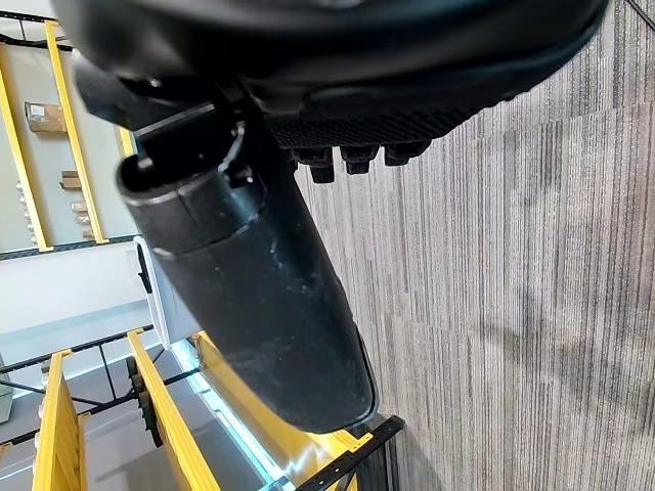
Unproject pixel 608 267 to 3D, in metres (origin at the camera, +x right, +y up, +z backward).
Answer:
(0.479, -0.027, -0.524)

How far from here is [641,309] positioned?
499 millimetres

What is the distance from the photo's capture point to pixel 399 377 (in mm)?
977

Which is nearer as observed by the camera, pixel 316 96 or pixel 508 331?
pixel 316 96

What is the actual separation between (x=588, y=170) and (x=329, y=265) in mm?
632

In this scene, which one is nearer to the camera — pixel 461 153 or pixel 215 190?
pixel 215 190

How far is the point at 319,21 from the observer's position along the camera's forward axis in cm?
4.1

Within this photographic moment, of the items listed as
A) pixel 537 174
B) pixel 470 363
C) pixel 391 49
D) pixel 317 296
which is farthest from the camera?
pixel 470 363

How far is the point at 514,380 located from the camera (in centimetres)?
69.1

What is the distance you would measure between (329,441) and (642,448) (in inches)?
31.94

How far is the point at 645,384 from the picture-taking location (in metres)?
0.510

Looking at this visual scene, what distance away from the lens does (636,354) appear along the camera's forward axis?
1.687 ft

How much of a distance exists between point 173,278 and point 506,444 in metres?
0.927

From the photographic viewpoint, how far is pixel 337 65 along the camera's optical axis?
0.154 feet

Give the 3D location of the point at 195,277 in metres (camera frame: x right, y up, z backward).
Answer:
(-0.029, -0.006, -0.069)

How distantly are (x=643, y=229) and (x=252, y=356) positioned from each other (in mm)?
654

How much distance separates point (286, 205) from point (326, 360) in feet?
0.151

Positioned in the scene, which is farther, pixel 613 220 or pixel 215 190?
pixel 613 220

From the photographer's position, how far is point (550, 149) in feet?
1.830

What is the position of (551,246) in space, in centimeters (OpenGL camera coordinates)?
(42.5, 1.1, -58.5)

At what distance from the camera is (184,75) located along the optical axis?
49mm

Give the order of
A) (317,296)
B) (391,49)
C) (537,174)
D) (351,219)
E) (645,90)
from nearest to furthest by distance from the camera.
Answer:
1. (391,49)
2. (317,296)
3. (645,90)
4. (537,174)
5. (351,219)

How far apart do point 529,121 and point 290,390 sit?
26.86 inches
